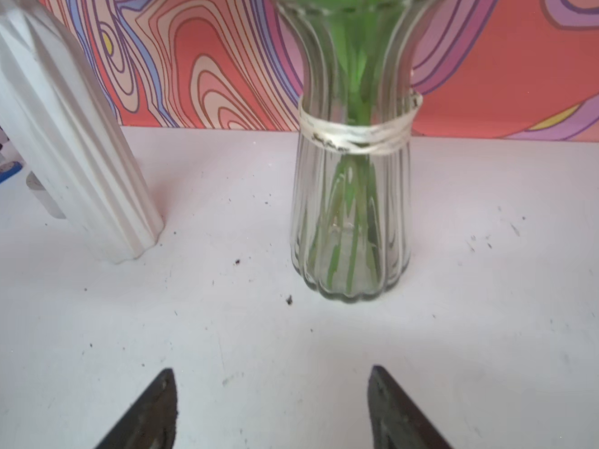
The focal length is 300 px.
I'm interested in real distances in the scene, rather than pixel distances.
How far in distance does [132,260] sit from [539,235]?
0.408 metres

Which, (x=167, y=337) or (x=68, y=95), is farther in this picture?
(x=167, y=337)

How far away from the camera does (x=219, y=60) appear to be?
0.476 m

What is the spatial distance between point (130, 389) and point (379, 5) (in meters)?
0.281

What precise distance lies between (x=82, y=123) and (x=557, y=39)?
1.668ft

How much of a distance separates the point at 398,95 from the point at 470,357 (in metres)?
0.182

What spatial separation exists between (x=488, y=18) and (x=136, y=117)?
1.939ft

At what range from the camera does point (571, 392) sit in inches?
8.57

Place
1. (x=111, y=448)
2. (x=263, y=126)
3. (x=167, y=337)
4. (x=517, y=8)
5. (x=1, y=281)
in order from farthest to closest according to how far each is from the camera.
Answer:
(x=263, y=126) → (x=517, y=8) → (x=1, y=281) → (x=167, y=337) → (x=111, y=448)

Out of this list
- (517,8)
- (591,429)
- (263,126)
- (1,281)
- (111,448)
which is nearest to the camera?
(111,448)

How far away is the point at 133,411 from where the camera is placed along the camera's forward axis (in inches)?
2.92

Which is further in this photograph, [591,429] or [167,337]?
[167,337]

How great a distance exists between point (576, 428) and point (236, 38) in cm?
52.8

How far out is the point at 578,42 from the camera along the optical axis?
0.367 meters

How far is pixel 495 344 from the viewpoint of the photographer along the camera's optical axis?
0.788 ft

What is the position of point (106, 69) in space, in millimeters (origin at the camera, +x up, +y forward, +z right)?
(271, 528, -363)

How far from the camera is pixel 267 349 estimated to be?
9.66 inches

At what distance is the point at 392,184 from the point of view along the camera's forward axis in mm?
213

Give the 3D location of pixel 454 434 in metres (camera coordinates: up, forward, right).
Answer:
(-0.122, 0.204, 0.095)

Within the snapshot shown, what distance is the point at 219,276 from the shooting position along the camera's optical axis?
0.297m

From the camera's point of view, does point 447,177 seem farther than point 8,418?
Yes

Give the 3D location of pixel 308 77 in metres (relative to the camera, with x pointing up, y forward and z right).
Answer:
(0.078, 0.170, 0.004)

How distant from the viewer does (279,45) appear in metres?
0.444
